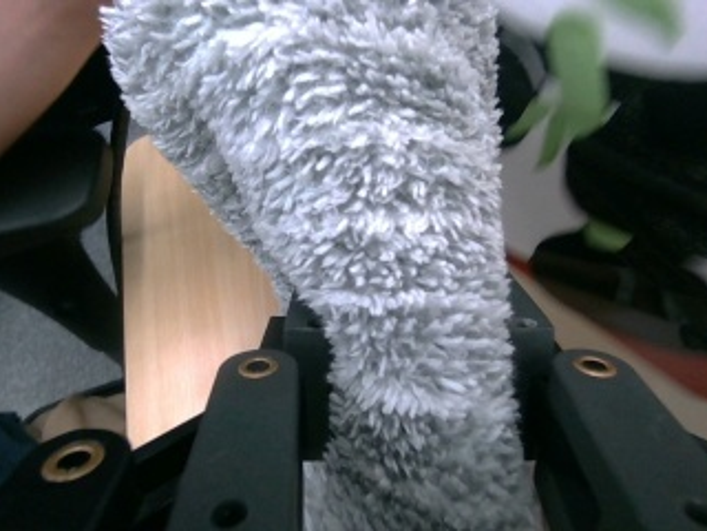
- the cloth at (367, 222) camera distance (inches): 2.8
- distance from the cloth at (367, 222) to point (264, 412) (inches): 1.2
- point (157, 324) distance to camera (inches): 14.4
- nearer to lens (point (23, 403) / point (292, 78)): point (292, 78)
